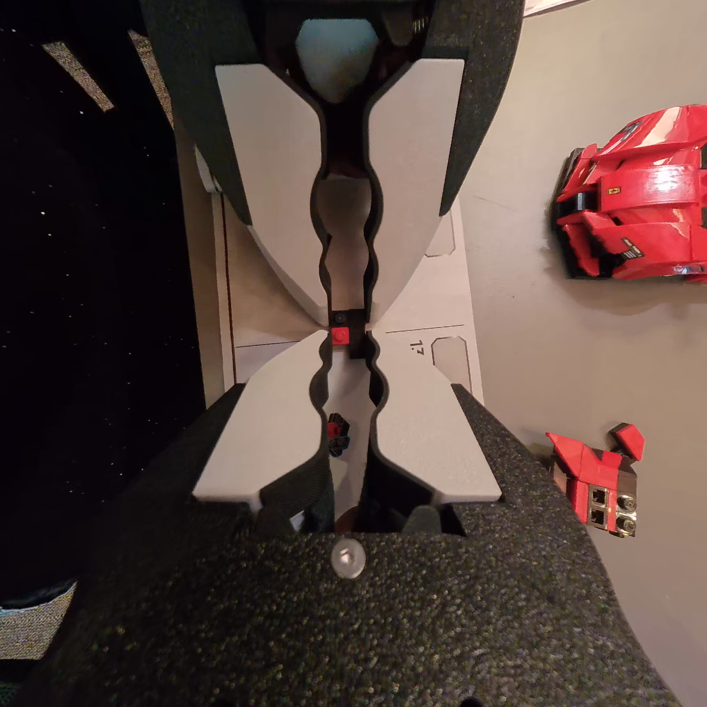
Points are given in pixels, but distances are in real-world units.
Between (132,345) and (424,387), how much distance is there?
0.506 ft

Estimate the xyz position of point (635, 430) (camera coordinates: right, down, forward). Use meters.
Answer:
(0.129, 0.035, 0.136)

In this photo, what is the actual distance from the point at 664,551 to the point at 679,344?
9.7 cm

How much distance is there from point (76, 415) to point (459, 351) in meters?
0.199

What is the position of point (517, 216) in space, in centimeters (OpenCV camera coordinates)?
(8.2, -6.9, 14.9)

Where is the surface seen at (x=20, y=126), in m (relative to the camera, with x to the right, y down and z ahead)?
(-0.155, -0.106, 0.138)

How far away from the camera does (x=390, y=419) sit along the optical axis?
8.2 cm

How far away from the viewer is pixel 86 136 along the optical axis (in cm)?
15.6

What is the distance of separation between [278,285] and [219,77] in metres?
0.082

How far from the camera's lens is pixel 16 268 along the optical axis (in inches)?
5.35

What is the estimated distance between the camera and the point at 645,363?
0.143 metres

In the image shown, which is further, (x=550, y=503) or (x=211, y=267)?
(x=211, y=267)

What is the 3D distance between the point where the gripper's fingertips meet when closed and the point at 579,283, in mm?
116

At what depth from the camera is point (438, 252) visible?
149mm

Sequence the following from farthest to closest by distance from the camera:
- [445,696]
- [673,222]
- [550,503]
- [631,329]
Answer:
[631,329]
[673,222]
[550,503]
[445,696]

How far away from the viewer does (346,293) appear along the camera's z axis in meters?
0.149

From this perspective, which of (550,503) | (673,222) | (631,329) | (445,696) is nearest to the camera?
(445,696)

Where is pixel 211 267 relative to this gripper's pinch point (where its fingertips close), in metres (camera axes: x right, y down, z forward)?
(-0.071, -0.036, 0.008)

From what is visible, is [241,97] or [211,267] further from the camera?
[211,267]

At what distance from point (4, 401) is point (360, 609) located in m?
0.194

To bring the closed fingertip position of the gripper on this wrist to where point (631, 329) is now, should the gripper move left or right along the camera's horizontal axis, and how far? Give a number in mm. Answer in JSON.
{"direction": "right", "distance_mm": 137}

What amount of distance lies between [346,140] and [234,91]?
0.061 m

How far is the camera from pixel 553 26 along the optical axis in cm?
15.3

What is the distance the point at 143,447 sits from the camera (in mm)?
170

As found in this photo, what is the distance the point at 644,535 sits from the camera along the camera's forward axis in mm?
139

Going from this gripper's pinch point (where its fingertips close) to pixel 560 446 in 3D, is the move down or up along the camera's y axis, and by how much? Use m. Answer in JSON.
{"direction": "down", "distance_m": 0.048}

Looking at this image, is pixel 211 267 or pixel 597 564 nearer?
pixel 597 564
